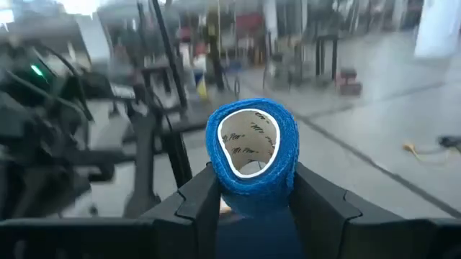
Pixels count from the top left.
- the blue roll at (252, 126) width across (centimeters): 4
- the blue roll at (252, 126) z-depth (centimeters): 11
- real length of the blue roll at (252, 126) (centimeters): 5
